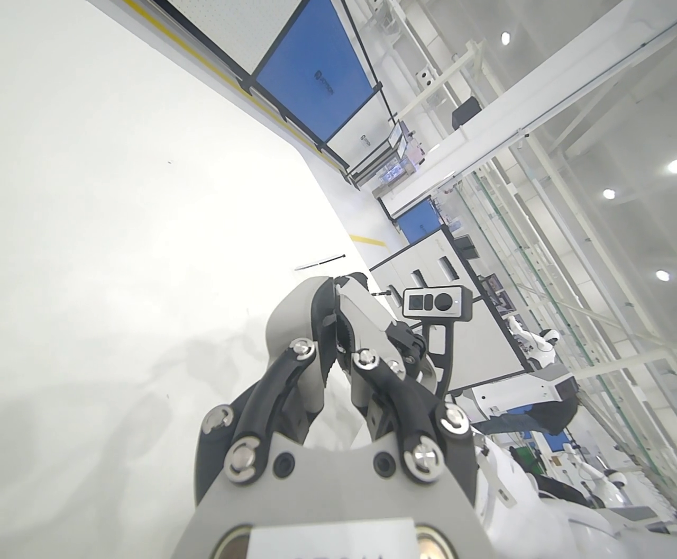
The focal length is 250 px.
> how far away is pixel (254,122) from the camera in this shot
Approximately 46.1 centimetres.
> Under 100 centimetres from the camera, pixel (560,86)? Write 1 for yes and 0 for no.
0
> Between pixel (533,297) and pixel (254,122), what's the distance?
Approximately 487.5 centimetres.
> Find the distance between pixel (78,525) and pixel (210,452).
Approximately 11.5 centimetres.
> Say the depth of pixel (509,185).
Approximately 391.7 centimetres.
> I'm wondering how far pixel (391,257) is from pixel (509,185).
Approximately 420.0 centimetres.
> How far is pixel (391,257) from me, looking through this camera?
Approximately 108.7 centimetres.
